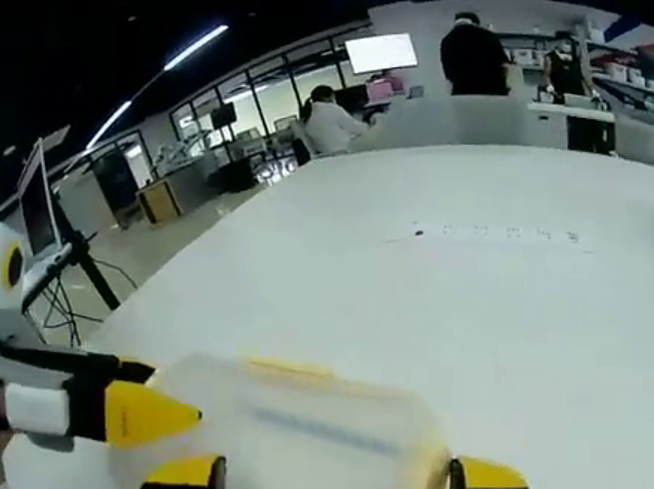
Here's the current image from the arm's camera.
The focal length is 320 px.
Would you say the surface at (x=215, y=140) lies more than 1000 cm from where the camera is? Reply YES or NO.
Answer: NO
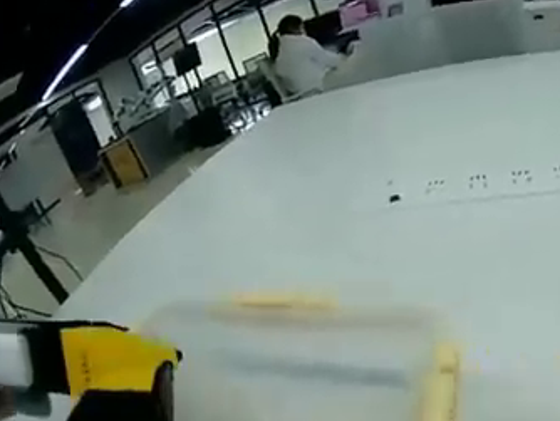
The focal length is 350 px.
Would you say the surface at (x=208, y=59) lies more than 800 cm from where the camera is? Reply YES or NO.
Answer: NO
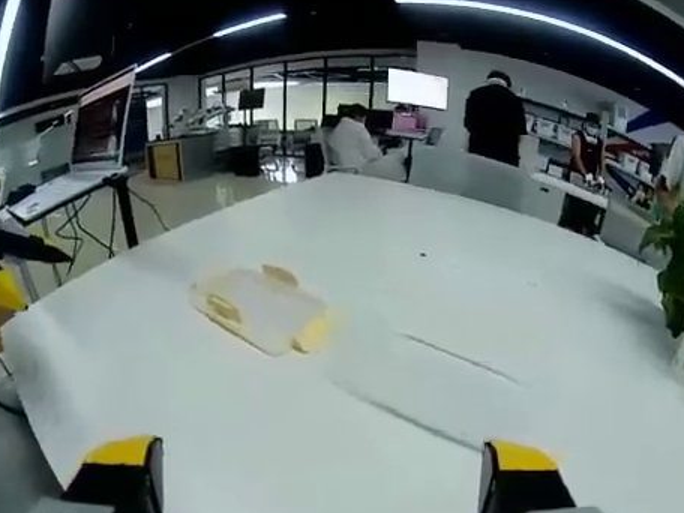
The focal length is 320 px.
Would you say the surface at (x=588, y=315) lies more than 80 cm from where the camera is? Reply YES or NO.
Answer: NO
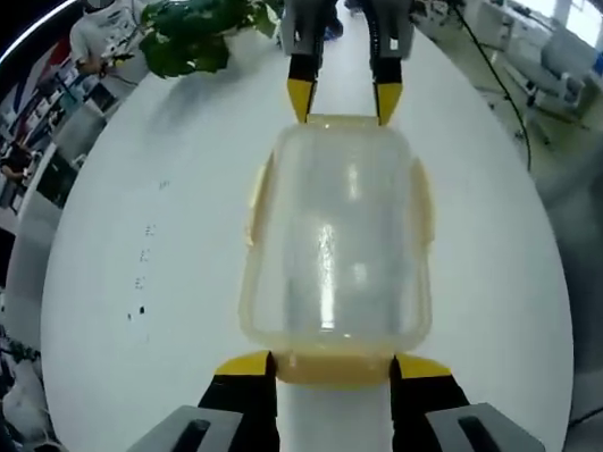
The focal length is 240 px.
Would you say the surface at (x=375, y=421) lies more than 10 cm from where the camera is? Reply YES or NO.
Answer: YES
